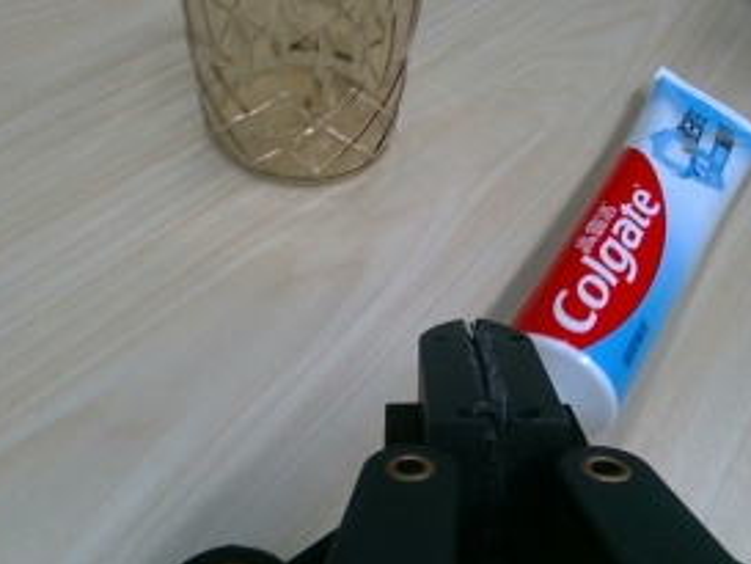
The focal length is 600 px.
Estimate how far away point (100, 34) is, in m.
0.243
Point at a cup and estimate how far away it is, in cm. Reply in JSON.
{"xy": [298, 61], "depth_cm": 17.6}
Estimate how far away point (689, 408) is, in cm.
18.9
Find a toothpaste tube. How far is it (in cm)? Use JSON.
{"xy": [595, 312], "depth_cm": 15.8}
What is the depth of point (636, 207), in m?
0.188
